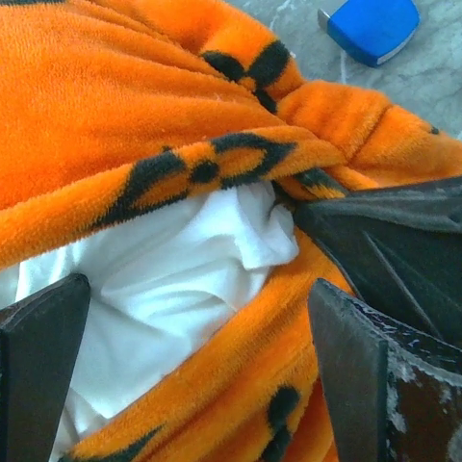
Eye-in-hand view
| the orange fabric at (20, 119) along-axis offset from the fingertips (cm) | 2.8 |
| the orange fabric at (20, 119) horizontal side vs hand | left |
